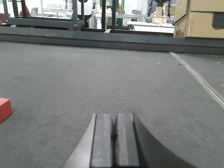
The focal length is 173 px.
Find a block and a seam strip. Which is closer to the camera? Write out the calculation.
Block: at (4, 108), depth ~ 33.2 cm
Seam strip: at (199, 78), depth ~ 58.6 cm
Depths: 33.2 < 58.6
Answer: block
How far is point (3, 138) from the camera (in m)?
0.290
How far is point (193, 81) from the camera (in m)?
0.558
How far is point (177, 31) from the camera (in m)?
1.004
